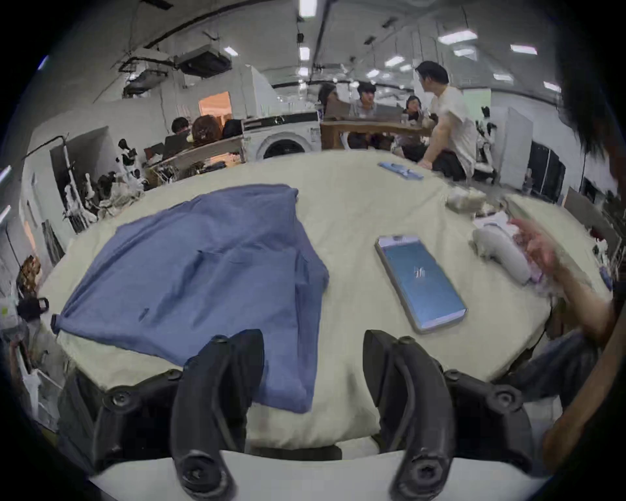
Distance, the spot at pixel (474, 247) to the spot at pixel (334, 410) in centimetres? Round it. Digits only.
32
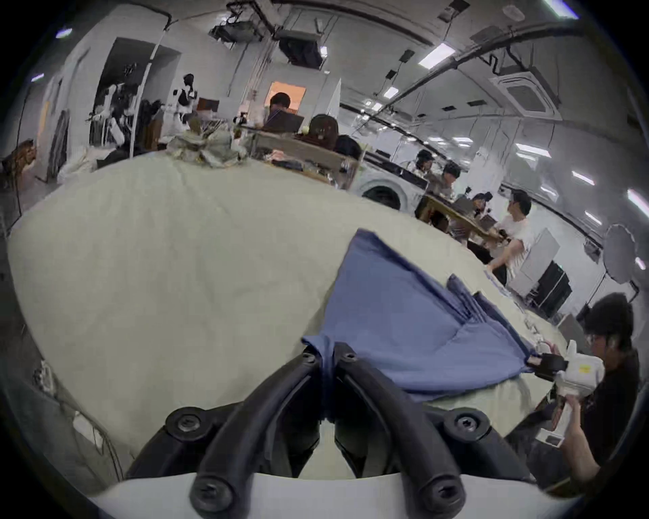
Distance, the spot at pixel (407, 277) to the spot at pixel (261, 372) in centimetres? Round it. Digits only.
33
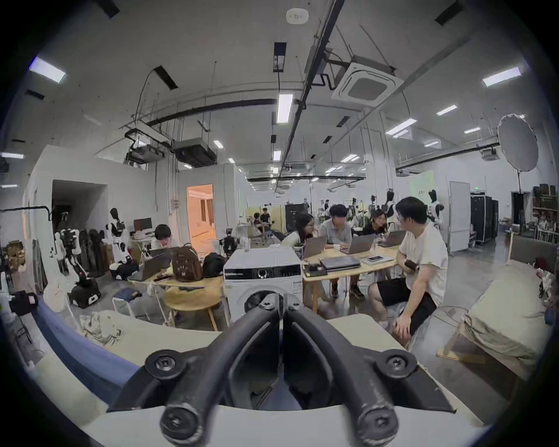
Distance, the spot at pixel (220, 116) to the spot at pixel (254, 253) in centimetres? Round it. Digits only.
628
